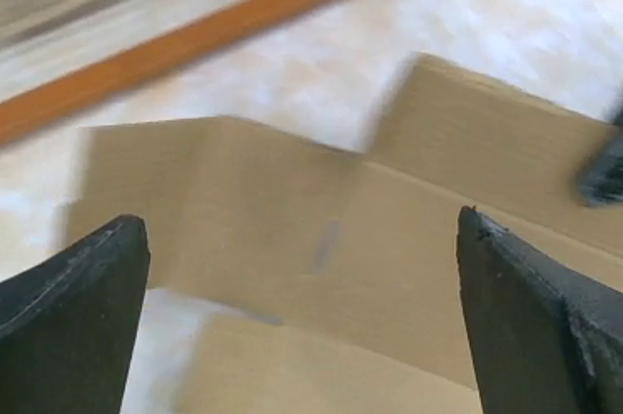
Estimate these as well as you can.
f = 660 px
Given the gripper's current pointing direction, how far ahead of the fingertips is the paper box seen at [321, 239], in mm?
55 millimeters

